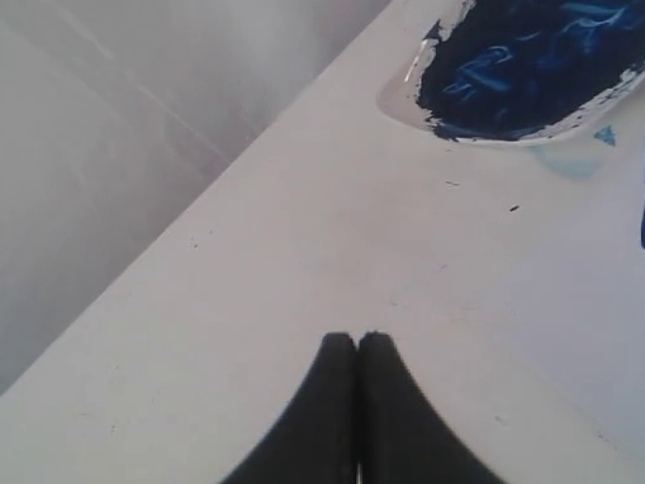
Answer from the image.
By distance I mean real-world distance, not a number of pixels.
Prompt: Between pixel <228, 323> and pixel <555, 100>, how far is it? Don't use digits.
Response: thirty-one centimetres

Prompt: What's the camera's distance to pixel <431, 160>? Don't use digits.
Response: fifty centimetres

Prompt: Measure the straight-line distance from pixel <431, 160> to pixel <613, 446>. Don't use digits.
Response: twenty-seven centimetres

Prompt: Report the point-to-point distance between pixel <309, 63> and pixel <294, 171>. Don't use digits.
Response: twenty-three centimetres

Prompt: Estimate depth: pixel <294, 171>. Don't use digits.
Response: sixty-two centimetres

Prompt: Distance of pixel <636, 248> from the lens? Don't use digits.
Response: thirty-five centimetres

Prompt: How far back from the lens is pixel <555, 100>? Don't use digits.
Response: forty-four centimetres

